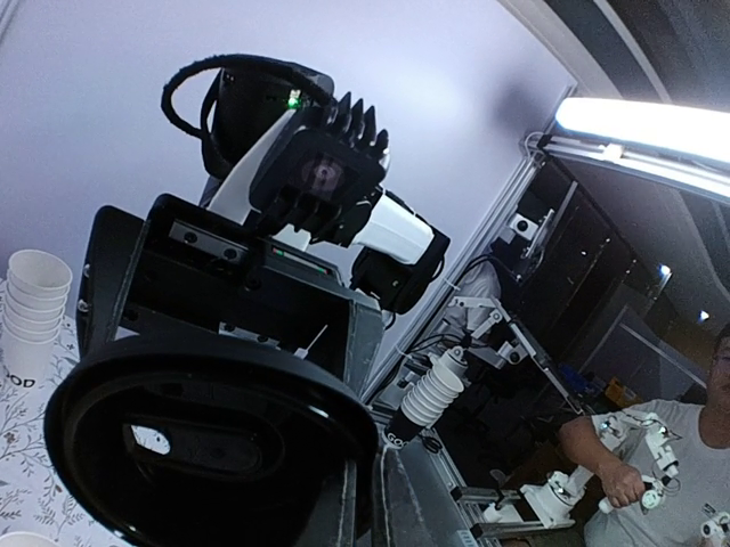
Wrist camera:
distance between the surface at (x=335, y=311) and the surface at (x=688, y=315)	4.345 meters
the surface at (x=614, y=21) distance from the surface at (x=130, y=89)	2.020 meters
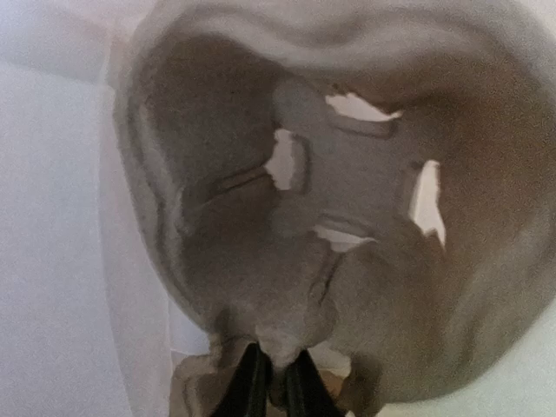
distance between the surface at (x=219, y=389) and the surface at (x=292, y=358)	0.037 meters
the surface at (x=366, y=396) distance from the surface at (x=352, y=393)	0.005 meters
